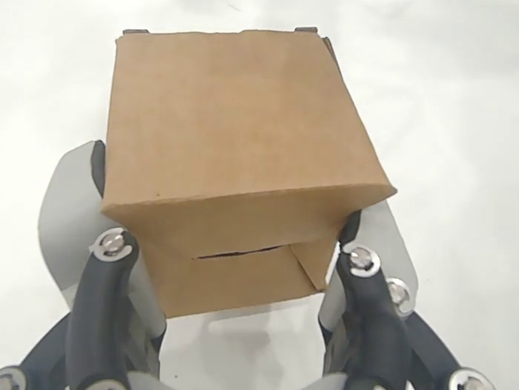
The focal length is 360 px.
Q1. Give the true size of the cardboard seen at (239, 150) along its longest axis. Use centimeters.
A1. approx. 11.4 centimeters

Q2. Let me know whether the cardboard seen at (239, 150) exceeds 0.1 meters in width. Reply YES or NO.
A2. NO

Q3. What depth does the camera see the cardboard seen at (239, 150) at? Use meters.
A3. approx. 0.102 meters

